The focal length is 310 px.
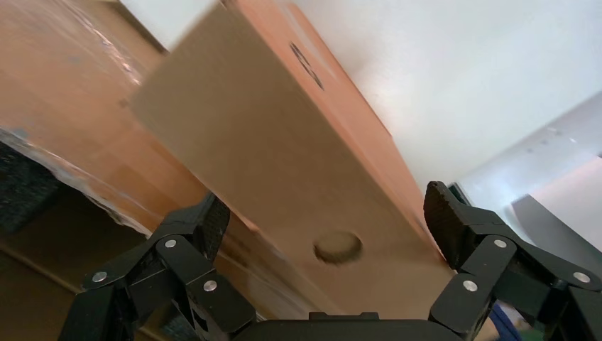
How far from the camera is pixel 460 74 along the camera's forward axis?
0.336 m

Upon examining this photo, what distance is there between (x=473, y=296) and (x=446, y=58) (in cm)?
31.0

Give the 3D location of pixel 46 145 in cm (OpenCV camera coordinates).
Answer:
(-12.4, -1.4, 14.9)

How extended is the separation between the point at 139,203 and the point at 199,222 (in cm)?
7.7

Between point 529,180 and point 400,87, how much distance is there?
27.34 inches

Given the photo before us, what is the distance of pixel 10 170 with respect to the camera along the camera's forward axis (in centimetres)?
29.5

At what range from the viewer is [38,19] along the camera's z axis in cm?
19.3

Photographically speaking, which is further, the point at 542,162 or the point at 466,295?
the point at 542,162

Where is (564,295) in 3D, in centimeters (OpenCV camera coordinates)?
(7.7, 3.5, 9.0)

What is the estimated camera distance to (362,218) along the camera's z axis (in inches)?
4.71

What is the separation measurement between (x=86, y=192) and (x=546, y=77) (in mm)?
439

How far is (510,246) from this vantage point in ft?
0.337

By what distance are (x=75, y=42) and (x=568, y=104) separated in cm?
48.9

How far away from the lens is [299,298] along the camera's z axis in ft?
0.834

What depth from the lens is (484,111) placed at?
0.360 m

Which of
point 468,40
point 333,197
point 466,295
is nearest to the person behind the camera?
point 466,295

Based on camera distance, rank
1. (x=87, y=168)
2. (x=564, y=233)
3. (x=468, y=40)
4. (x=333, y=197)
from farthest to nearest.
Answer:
(x=564, y=233) → (x=468, y=40) → (x=87, y=168) → (x=333, y=197)

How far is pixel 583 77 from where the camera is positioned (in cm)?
34.1

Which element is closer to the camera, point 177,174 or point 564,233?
point 177,174

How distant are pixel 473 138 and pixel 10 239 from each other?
571 mm

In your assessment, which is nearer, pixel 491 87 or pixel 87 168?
pixel 87 168

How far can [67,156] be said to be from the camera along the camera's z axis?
15.5 centimetres

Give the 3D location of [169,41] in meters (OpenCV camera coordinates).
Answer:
(-0.131, -0.132, 0.305)
